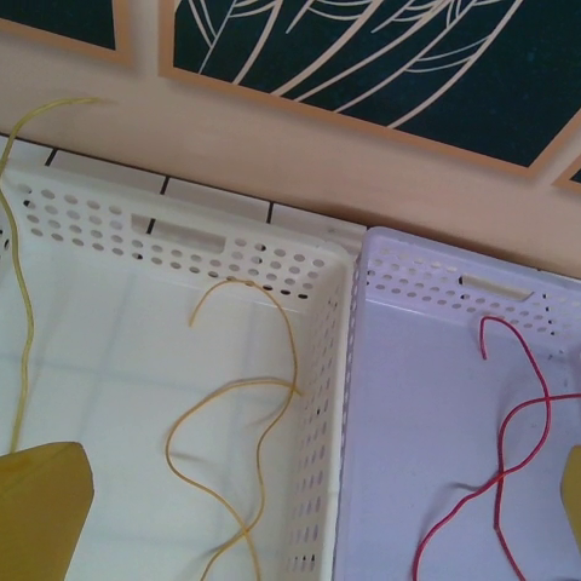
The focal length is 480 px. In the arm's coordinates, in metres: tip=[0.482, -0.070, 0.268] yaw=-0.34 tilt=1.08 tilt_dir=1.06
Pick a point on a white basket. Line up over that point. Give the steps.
White basket: pixel (121, 363)
Where the gripper would land: (200, 565)
Error right in the image ≈ -0.074 m
Error up in the image ≈ 0.125 m
Image right, in the arm's axes = (cos(yaw), sin(yaw)) = (cos(-0.34), sin(-0.34)) = (0.943, -0.333)
Image up, in the arm's axes = (-sin(yaw), cos(yaw)) = (0.333, 0.943)
Move = error right × image right + error up × image up = -0.074 × (0.943, -0.333) + 0.125 × (0.333, 0.943) = (-0.028, 0.143) m
Target = tip + move = (0.482, -0.070) + (-0.028, 0.143) = (0.454, 0.073) m
Distance to move = √((-0.028)² + 0.143²) = 0.146 m
Lined up before the move (within 0.02 m)? 0.146 ≥ 0.02, so no
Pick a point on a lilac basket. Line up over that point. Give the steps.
Lilac basket: pixel (427, 404)
Where the gripper would land: (200, 565)
Error right in the image ≈ 0.167 m
Error up in the image ≈ 0.121 m
Image right, in the arm's axes = (cos(yaw), sin(yaw)) = (cos(-0.34), sin(-0.34)) = (0.943, -0.333)
Image up, in the arm's axes = (-sin(yaw), cos(yaw)) = (0.333, 0.943)
Move = error right × image right + error up × image up = 0.167 × (0.943, -0.333) + 0.121 × (0.333, 0.943) = (0.198, 0.058) m
Target = tip + move = (0.482, -0.070) + (0.198, 0.058) = (0.680, -0.012) m
Distance to move = √(0.198² + 0.058²) = 0.206 m
Lined up before the move (within 0.02 m)? 0.206 ≥ 0.02, so no
